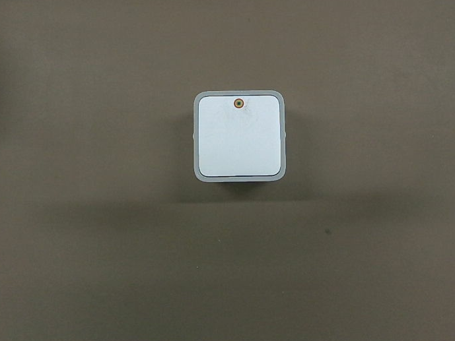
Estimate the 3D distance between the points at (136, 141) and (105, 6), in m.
0.273
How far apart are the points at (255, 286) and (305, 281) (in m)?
0.092
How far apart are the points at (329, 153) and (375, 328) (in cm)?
32.4
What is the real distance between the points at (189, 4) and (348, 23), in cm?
31.1
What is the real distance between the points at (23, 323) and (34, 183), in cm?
25.0
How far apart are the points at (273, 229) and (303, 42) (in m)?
0.362
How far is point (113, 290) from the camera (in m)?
0.820
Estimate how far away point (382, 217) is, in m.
0.839
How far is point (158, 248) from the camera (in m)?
0.831
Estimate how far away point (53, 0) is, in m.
0.884
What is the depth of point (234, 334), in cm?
81.4
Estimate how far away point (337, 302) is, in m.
0.817
